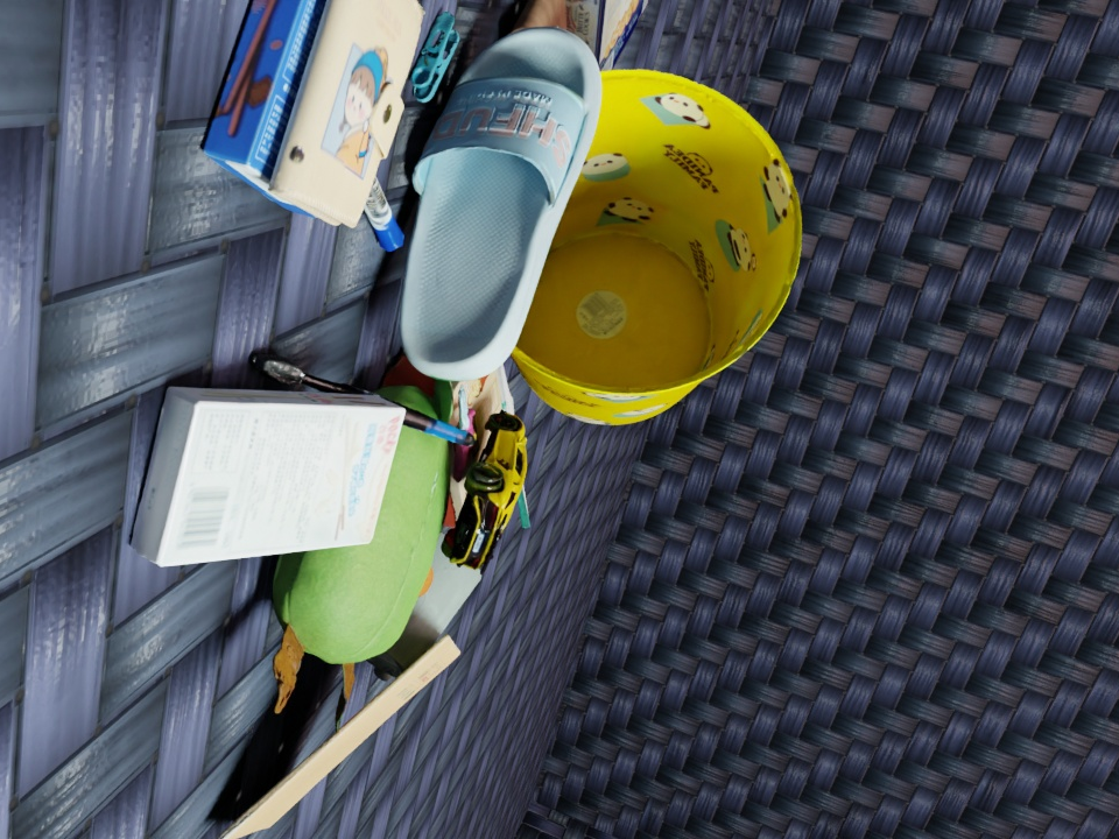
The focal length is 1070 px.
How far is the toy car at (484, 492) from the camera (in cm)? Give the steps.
Edges: (520, 418), (468, 568)
Real span ≈ 11.4 cm
Span in pixels = sqrt((520 - 468)^2 + (568 - 418)^2) = 159 px
Distance = focal length * real span / span in pixels = 1070 * 11.4 / 159 = 76.7 cm
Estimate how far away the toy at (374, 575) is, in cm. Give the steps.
Edges: (455, 408), (276, 707)
Real span ≈ 23.4 cm
Span in pixels = sqrt((455 - 276)^2 + (707 - 408)^2) = 348 px
Distance = focal length * real span / span in pixels = 1070 * 23.4 / 348 = 71.9 cm
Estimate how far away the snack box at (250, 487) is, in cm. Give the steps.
Edges: (147, 473), (388, 482)
Real span ≈ 12.8 cm
Span in pixels = sqrt((388 - 147)^2 + (482 - 473)^2) = 241 px
Distance = focal length * real span / span in pixels = 1070 * 12.8 / 241 = 56.8 cm
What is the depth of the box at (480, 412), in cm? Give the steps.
Edges: (386, 370), (455, 526)
Real span ≈ 13.6 cm
Span in pixels = sqrt((455 - 386)^2 + (526 - 370)^2) = 171 px
Distance = focal length * real span / span in pixels = 1070 * 13.6 / 171 = 85.1 cm
